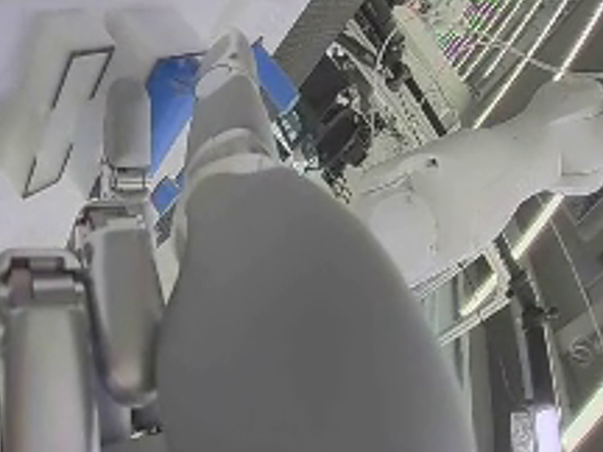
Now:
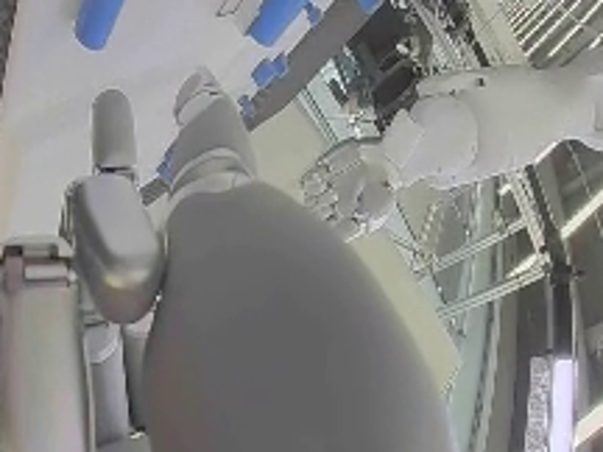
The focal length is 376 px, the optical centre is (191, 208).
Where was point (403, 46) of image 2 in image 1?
[343, 97]
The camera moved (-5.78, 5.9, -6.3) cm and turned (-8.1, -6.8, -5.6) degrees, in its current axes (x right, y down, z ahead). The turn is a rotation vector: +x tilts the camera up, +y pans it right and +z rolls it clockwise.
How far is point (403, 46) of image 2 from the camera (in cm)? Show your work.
Match in image 1: (343, 97)
Lens distortion: too large to triangulate
Depth ≈ 153.6 cm
